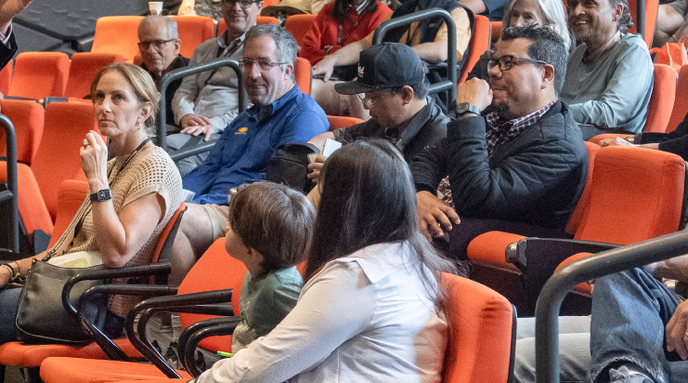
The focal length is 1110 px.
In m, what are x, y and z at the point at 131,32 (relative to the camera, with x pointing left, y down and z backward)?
(1.22, -0.92, -6.42)

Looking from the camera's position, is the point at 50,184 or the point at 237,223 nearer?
the point at 237,223

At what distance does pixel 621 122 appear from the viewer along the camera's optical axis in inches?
136

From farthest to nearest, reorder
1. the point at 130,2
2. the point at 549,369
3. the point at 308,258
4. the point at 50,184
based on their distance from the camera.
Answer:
1. the point at 130,2
2. the point at 50,184
3. the point at 308,258
4. the point at 549,369

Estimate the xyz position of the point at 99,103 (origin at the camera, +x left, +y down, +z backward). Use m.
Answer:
(0.65, -0.23, -2.96)

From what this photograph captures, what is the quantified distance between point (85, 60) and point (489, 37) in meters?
1.97

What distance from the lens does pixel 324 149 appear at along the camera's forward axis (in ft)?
10.5

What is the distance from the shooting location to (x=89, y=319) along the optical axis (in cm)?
264

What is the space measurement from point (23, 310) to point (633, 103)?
1.95 meters

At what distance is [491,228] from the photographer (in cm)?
281

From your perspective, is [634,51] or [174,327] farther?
[634,51]

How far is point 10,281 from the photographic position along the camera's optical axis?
2899 millimetres

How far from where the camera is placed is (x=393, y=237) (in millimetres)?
1730

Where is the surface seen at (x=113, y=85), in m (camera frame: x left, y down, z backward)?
(0.61, -0.28, -2.97)

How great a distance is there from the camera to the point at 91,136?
275 cm

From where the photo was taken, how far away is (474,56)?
450 cm

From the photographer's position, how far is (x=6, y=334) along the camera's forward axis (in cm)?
285

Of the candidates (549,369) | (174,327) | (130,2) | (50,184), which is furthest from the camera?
(130,2)

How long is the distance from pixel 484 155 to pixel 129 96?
95cm

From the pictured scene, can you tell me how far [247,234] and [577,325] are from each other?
686 millimetres

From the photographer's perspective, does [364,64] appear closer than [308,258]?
No

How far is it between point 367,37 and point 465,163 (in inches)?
87.0

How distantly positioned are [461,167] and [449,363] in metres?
1.21
